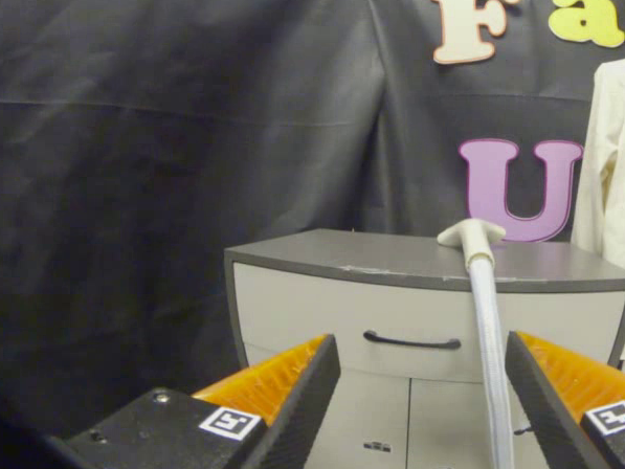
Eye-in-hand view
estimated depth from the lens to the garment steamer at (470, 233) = 38.2 centimeters
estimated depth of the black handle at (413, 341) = 36.5 centimeters
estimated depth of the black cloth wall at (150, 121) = 47.4 centimeters
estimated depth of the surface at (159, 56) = 44.6 centimeters
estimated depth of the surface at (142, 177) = 49.0 centimeters
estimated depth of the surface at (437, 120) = 77.9 centimeters
